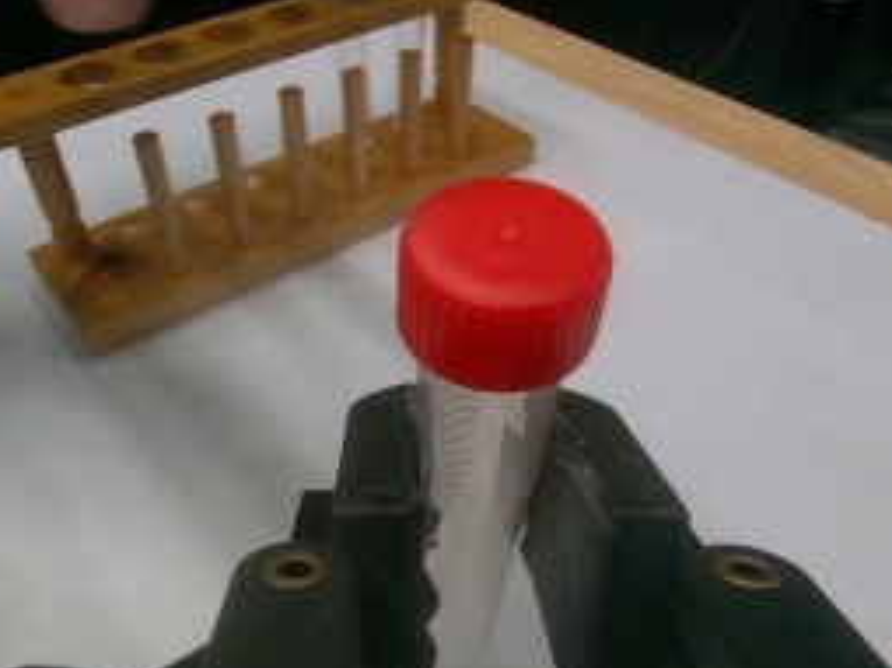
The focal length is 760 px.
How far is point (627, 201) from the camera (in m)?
0.373
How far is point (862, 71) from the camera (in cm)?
155.1
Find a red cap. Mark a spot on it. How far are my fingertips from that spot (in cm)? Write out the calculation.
Where the fingertips would meet: pixel (461, 456), depth ≈ 11.2 cm
Red cap: pixel (501, 257), depth ≈ 5.9 cm
Ahead = object depth − fingertip depth = 5.9 − 11.2 = -5.3 cm
Right of the fingertips ≈ -0.1 cm
Down from the fingertips ≈ -1.8 cm
Total distance = √(ahead² + right² + down²) = √((-5.3)² + (-0.1)² + (-1.8)²) = 5.6 cm
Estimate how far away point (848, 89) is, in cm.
153.5
